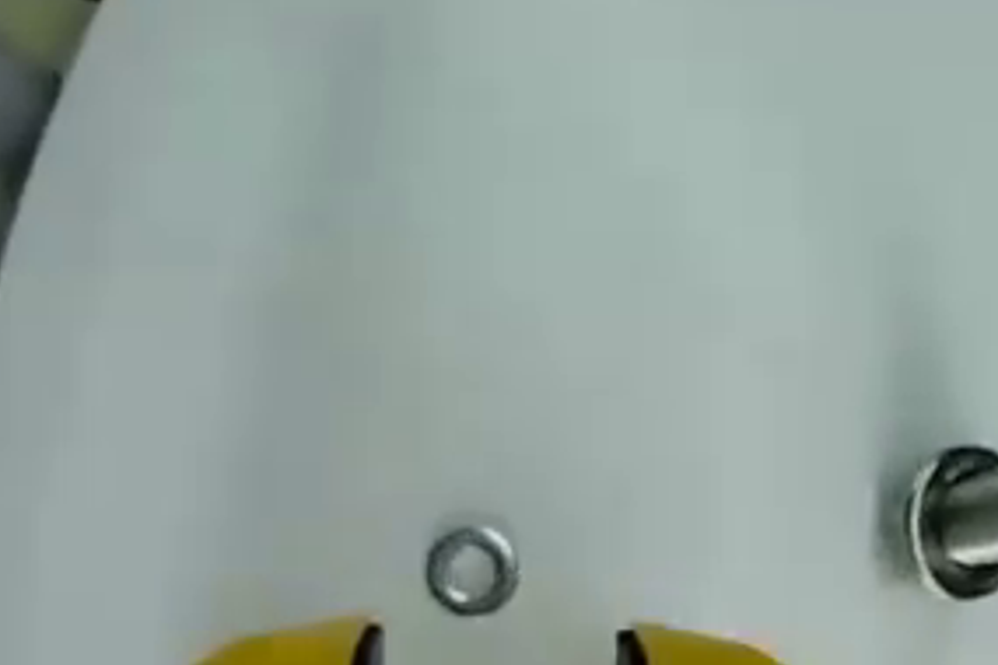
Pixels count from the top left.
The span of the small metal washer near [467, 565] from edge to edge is 1.8 cm.
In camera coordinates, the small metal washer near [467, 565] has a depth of 14.8 cm.
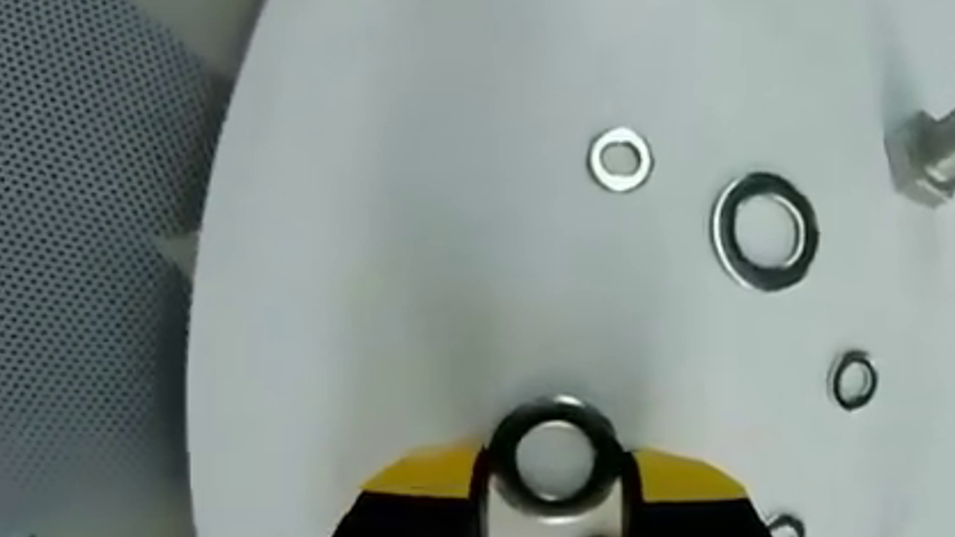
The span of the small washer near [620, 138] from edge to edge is 1.7 cm.
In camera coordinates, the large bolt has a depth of 11.3 cm.
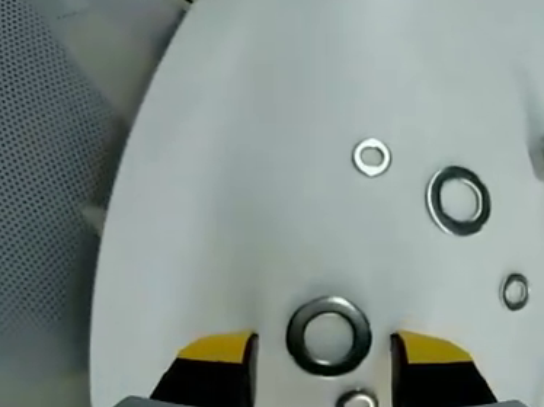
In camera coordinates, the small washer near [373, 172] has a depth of 14.0 cm.
